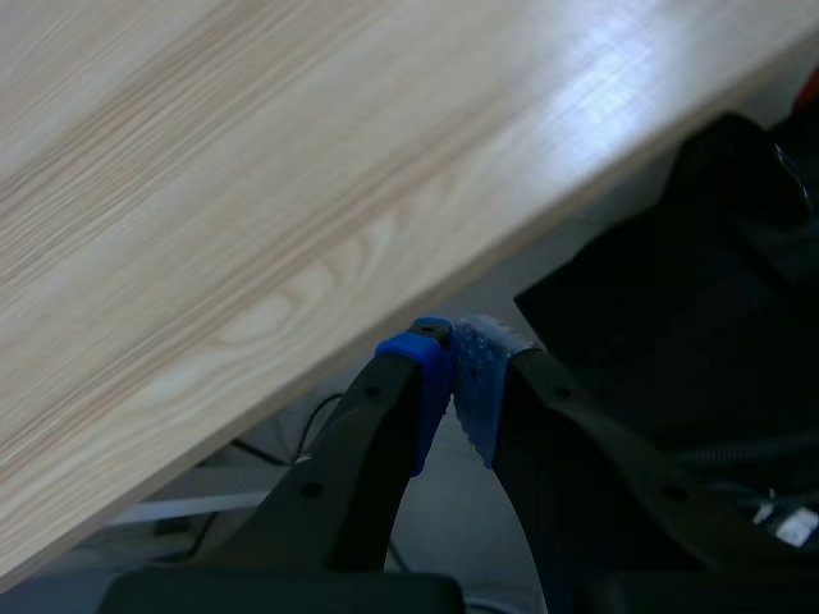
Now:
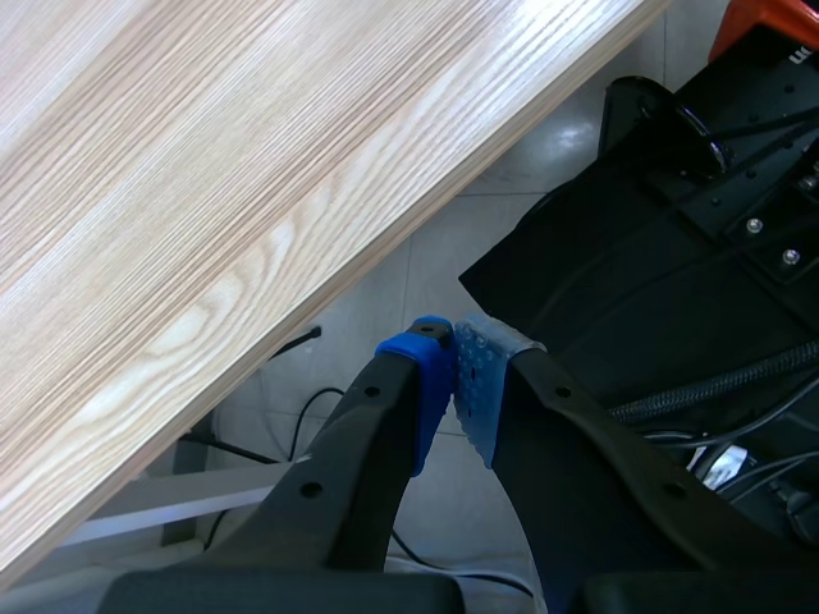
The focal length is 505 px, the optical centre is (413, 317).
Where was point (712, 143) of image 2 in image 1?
[803, 188]
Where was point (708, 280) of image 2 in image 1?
[783, 329]
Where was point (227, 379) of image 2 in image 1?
[306, 377]
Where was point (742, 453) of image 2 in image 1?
[812, 517]
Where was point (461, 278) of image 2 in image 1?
[516, 299]
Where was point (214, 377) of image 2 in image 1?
[293, 375]
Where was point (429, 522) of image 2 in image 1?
[430, 543]
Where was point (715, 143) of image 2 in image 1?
[806, 189]
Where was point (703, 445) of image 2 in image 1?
[768, 503]
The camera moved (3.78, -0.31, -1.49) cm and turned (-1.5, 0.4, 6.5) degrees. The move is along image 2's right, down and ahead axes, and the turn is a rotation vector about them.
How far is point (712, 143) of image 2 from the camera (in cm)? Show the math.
Match in image 1: (803, 188)
Lens distortion: small
Corrected for the turn = (803, 188) rotated by (1.5, -0.4, -6.5) degrees = (783, 131)
Shift in x = 783 - 712 = 71 px
Pixels from centre = 783 - 413 = 370 px
Depth = (focal length * move right - pixels from centre * move ahead) / shift = (505 * 3.78 - 370 * (-1.49)) / 71 = (1908.9 - (-551.3)) / 71 = 2460.2 / 71 = 34.7 cm
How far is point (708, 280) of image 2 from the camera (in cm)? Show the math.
Match in image 1: (783, 329)
Lens distortion: small
Corrected for the turn = (783, 329) rotated by (1.5, -0.4, -6.5) degrees = (776, 274)
Shift in x = 776 - 708 = 68 px
Pixels from centre = 776 - 413 = 363 px
Depth = (focal length * move right - pixels from centre * move ahead) / shift = (505 * 3.78 - 363 * (-1.49)) / 68 = (1908.9 - (-540.87)) / 68 = 2449.77 / 68 = 36.0 cm
